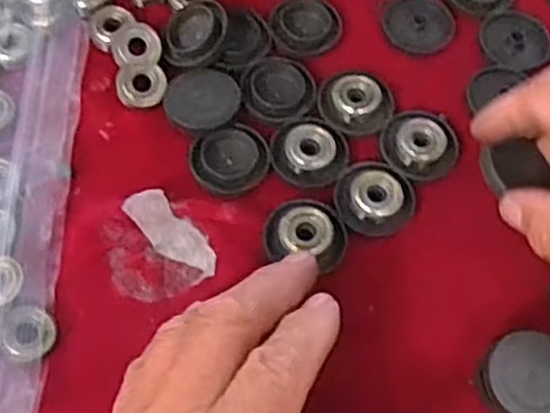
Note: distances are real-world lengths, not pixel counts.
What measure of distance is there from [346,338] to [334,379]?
0.017m

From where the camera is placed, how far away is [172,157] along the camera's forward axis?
0.328 metres

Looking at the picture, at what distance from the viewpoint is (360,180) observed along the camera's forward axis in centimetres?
31.4

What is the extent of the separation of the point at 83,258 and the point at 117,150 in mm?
53

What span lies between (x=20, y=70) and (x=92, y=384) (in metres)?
0.144

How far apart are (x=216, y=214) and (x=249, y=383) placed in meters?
0.109

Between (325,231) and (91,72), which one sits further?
(91,72)

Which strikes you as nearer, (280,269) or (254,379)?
(254,379)

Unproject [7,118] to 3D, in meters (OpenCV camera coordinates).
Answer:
(-0.114, -0.037, 0.319)

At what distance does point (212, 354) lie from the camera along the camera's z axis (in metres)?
0.225

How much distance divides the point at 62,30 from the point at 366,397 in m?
0.209

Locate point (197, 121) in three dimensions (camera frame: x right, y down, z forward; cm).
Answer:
(-3.3, -3.6, 32.2)

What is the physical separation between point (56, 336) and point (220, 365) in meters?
0.088

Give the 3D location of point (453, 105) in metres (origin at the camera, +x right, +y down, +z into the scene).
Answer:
(0.081, -0.046, 0.345)

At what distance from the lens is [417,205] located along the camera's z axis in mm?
318

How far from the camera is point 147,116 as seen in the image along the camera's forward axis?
335mm

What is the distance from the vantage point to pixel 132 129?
0.331 metres

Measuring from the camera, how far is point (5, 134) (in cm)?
31.5

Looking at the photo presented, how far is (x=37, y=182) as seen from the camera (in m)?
0.307

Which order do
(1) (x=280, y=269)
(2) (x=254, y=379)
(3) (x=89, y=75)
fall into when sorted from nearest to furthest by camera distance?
1. (2) (x=254, y=379)
2. (1) (x=280, y=269)
3. (3) (x=89, y=75)

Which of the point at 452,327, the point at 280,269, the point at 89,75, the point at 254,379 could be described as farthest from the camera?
the point at 89,75

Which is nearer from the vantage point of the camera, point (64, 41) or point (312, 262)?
point (312, 262)

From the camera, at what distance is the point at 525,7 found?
1.212 ft
